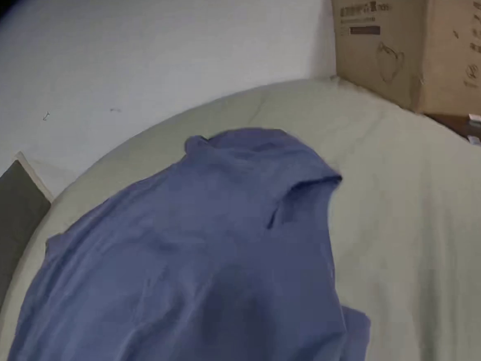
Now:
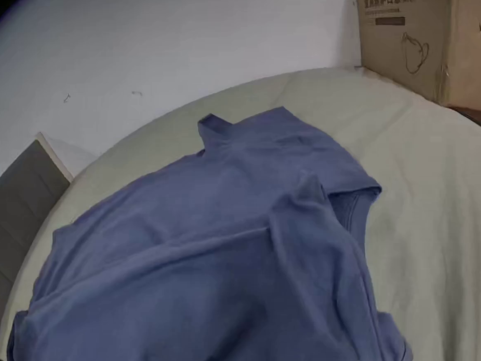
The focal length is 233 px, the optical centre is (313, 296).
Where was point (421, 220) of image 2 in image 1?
[396, 234]
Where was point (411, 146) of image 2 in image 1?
[386, 158]
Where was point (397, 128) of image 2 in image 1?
[372, 140]
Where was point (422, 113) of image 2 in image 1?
[397, 122]
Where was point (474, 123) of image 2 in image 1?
[449, 129]
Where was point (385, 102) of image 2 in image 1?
[361, 113]
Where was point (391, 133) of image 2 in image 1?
[367, 145]
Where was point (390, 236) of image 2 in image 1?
[366, 252]
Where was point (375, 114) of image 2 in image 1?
[351, 126]
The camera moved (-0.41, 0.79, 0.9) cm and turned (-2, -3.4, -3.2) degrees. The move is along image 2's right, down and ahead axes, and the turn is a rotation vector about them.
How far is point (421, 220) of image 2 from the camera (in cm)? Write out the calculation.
In image 1: (396, 234)
Lens distortion: too large to triangulate
Depth by eye: about 19.4 cm
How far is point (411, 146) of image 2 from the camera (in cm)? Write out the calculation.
In image 1: (386, 158)
Lens distortion: too large to triangulate
Depth by eye: about 25.9 cm
